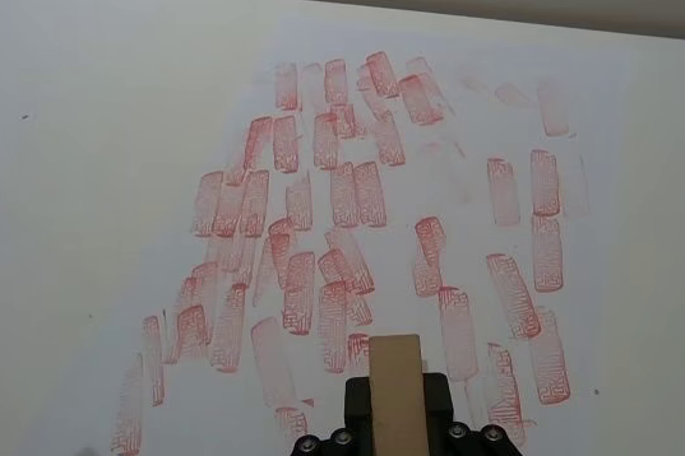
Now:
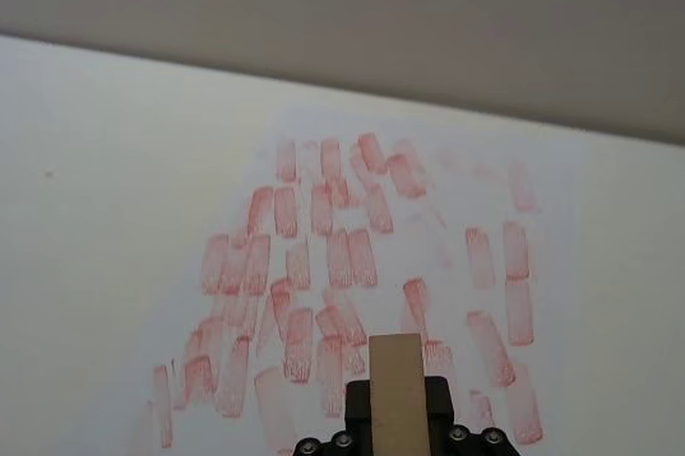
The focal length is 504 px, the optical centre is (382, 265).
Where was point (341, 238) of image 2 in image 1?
[346, 173]
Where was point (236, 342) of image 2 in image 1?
[232, 289]
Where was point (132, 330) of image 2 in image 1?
[121, 278]
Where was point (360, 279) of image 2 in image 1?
[367, 218]
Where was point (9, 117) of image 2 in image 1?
out of view
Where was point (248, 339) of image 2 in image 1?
[244, 286]
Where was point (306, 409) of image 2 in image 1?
[307, 363]
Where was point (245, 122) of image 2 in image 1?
[241, 44]
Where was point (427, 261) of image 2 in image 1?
[443, 197]
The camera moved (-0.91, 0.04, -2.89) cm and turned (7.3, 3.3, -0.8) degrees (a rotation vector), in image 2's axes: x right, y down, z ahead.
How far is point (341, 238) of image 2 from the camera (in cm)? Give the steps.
Same point in image 1: (346, 173)
Lens distortion: small
With the camera's turn undone = (346, 173) rotated by (-7.3, -3.3, 0.8) degrees = (318, 237)
Parallax in x = 318 - 341 = -23 px
Pixels from centre = 318 - 382 = -64 px
Depth = (focal length * move right - pixels from centre * move ahead) / parallax = (504 * (-0.91) - (-64) * (-2.89)) / (-23) = (-458.64 - 184.96) / (-23) = -643.6 / (-23) = 28.0 cm
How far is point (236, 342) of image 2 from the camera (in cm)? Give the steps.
Same point in image 1: (232, 289)
Lens distortion: small
With the camera's turn undone = (232, 289) rotated by (-7.3, -3.3, 0.8) degrees = (197, 353)
Parallax in x = 197 - 236 = -39 px
Pixels from centre = 197 - 382 = -185 px
Depth = (focal length * move right - pixels from centre * move ahead) / parallax = (504 * (-0.91) - (-185) * (-2.89)) / (-39) = (-458.64 - 534.65) / (-39) = -993.29 / (-39) = 25.5 cm
